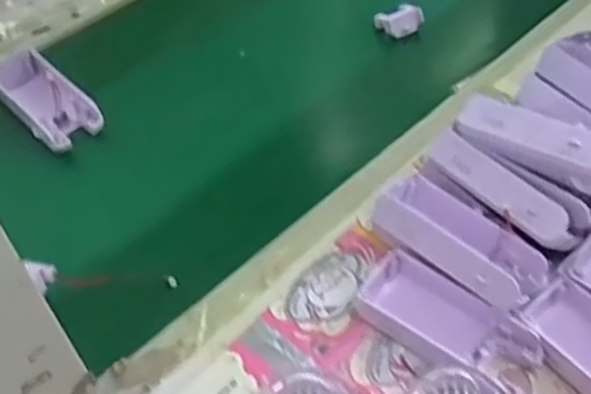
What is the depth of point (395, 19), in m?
0.676
